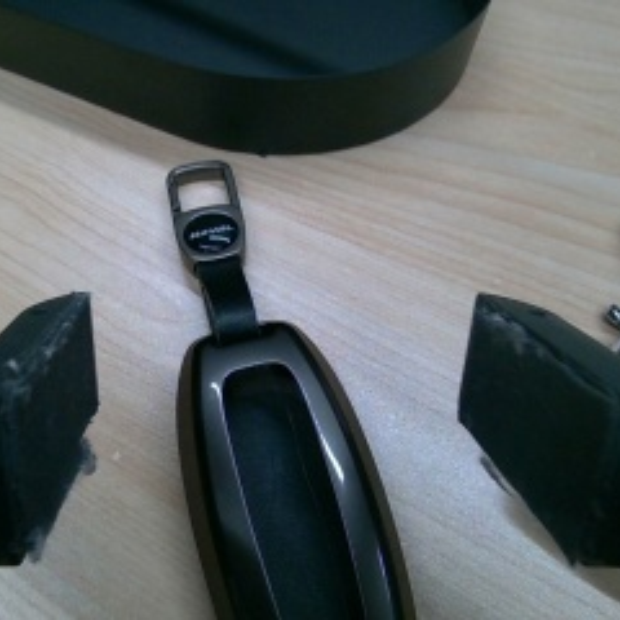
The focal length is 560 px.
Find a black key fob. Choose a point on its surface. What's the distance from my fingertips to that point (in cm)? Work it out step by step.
Where the fingertips would meet: at (278, 352), depth ≈ 11.2 cm
Black key fob: at (290, 512), depth ≈ 11.3 cm
Ahead = object depth - fingertip depth = 11.3 - 11.2 = 0.1 cm
Right of the fingertips ≈ 0.3 cm
Down from the fingertips ≈ 3.2 cm
Distance = √(ahead² + right² + down²) = √(0.1² + 0.3² + 3.2²) = 3.2 cm
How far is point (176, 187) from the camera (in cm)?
17.6
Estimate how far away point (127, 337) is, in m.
0.154
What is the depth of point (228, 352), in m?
0.133
